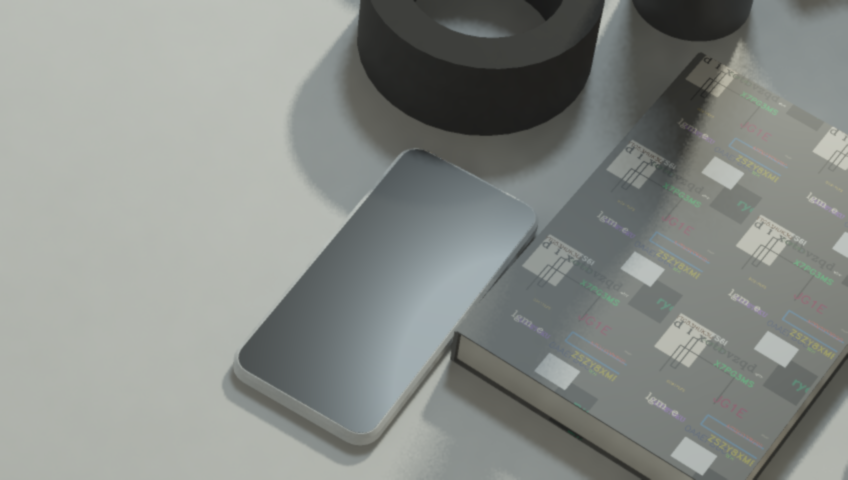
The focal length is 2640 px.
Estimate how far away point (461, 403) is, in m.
1.131
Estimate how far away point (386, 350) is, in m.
1.134
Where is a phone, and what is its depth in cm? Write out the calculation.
Position in the image: (385, 296)
Edges: (323, 245), (450, 343)
Size in pixels = √((450 − 323)² + (343 − 245)²) = 160 px
True size ≈ 7.4 cm
Depth = focal length × true size ÷ size in pixels = 2640 × 7.4 ÷ 160 = 122.1 cm
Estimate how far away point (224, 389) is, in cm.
112.5
